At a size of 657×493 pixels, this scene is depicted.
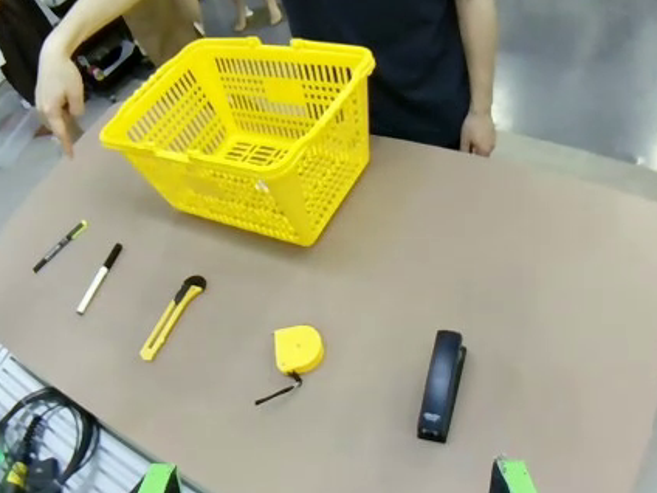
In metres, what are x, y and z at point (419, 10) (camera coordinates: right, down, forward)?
(0.141, -0.376, 0.834)

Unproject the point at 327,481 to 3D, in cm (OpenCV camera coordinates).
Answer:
(-0.1, 25.5, 57.8)

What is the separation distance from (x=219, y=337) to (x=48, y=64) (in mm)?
458

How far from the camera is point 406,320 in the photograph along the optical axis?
0.682 m

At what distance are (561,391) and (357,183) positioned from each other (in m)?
0.433

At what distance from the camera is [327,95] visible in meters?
0.824

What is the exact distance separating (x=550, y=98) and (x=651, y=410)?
2.023 metres

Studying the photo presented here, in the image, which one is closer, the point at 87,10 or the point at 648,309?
the point at 648,309

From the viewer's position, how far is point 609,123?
2107 mm

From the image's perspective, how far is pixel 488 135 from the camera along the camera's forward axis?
0.985 metres

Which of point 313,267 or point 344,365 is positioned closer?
point 344,365

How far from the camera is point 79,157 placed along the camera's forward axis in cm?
112.6

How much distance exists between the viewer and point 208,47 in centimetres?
87.7

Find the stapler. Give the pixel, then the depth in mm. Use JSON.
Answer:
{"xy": [443, 383], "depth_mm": 567}

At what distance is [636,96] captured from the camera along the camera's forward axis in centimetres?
217.8

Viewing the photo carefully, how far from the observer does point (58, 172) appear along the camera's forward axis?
111.3 centimetres

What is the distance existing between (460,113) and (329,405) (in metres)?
0.613

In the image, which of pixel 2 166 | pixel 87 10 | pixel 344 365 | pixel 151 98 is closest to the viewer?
pixel 344 365
